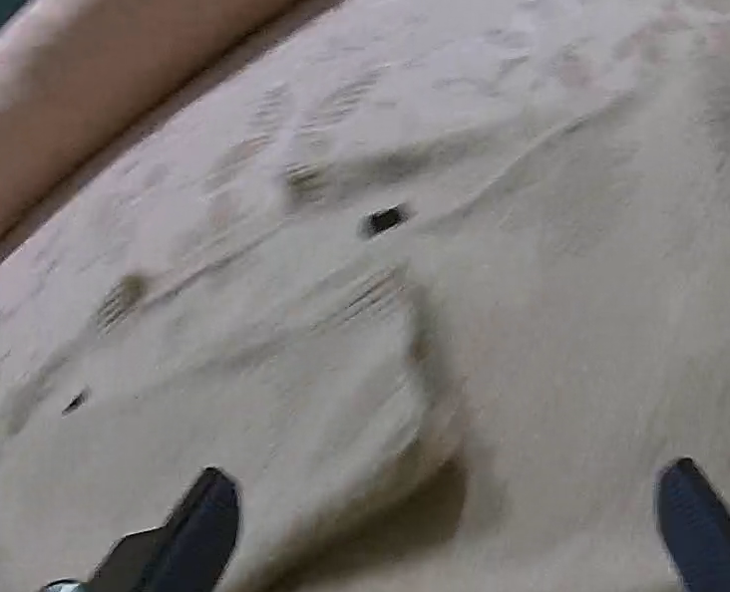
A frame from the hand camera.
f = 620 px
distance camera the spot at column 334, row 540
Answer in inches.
6.9 inches
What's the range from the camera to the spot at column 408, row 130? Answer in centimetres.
31.4 centimetres
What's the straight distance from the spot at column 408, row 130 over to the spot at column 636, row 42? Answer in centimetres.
12.5 centimetres
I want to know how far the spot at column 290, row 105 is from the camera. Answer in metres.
0.418 metres
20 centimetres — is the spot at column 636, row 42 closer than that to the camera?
no
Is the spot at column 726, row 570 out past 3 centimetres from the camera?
yes
